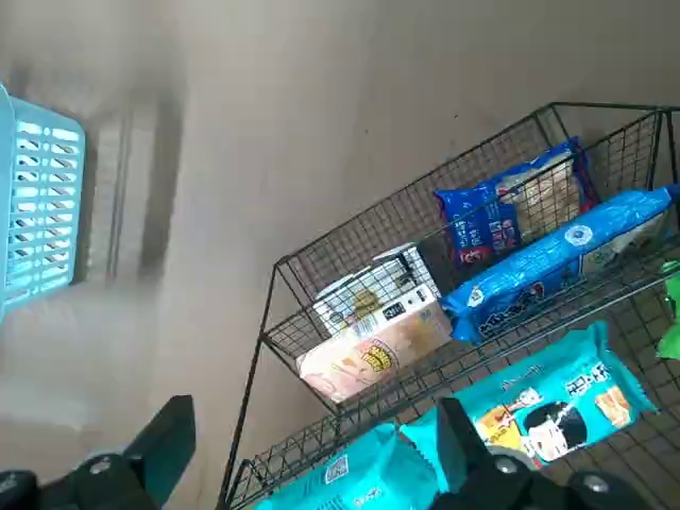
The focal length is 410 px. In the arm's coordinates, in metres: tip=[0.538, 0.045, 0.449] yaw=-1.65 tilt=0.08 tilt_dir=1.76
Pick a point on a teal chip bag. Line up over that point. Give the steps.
Teal chip bag: pixel (565, 397)
Where the gripper would land: (360, 252)
Error right in the picture ≈ 0.123 m
Error up in the picture ≈ -0.029 m
Picture right, in the arm's axes = (cos(yaw), sin(yaw)) = (cos(-1.65), sin(-1.65)) = (-0.079, -0.997)
Picture up, in the arm's axes = (-sin(yaw), cos(yaw)) = (0.997, -0.079)
Move = error right × picture right + error up × picture up = 0.123 × (-0.079, -0.997) + (-0.029) × (0.997, -0.079) = (-0.039, -0.120) m
New position = tip + move = (0.538, 0.045) + (-0.039, -0.120) = (0.499, -0.075) m
Distance to move = √((-0.039)² + (-0.120)²) = 0.126 m
Lined up to begin with (within 0.02 m)? 0.126 ≥ 0.02, so no
